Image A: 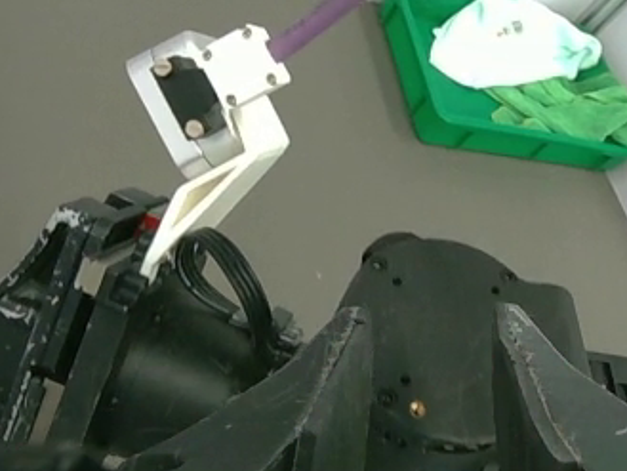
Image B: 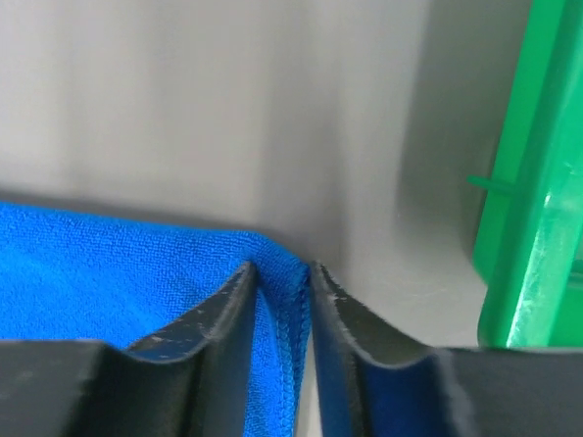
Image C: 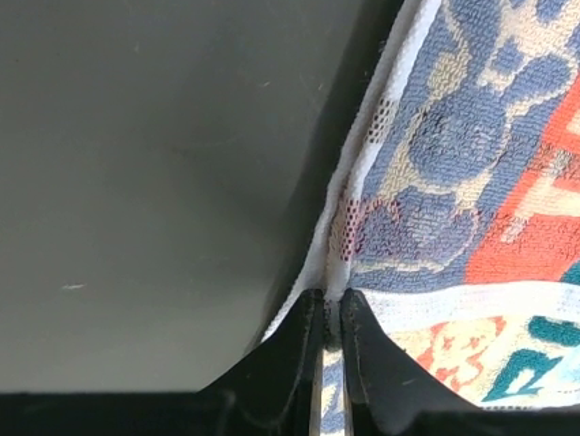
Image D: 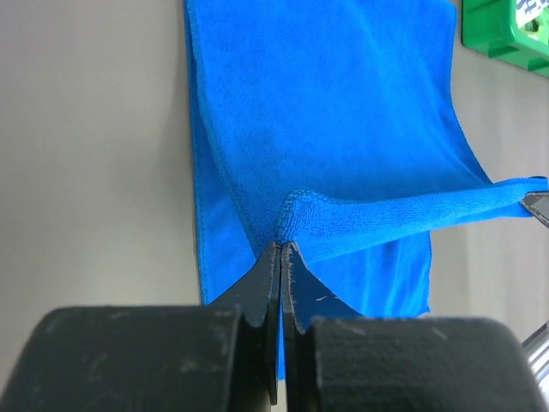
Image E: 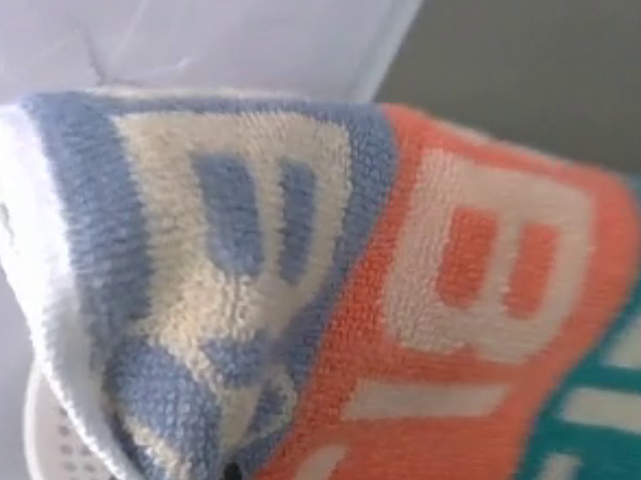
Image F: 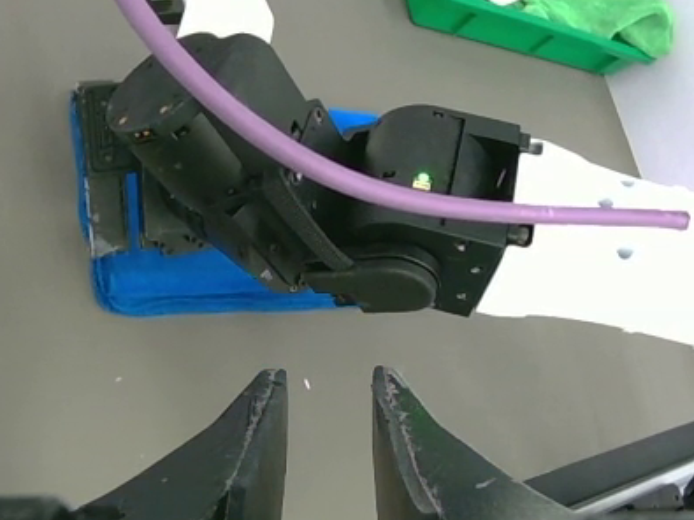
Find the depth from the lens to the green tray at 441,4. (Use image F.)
28.0 inches
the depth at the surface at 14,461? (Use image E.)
20.3 inches
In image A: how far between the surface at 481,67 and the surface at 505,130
6.0 inches
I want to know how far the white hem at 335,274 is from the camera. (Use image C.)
5.7 inches
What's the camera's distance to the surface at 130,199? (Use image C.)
4.9 inches
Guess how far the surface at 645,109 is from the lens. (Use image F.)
37.1 inches
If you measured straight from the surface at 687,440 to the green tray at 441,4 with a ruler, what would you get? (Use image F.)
21.6 inches
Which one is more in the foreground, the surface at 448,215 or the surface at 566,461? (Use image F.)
the surface at 448,215
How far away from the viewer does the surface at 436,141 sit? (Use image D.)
14.1 inches
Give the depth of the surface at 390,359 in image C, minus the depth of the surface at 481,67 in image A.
-35.8 inches
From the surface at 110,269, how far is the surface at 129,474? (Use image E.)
1.1 inches
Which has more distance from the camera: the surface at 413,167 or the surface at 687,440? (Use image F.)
the surface at 687,440
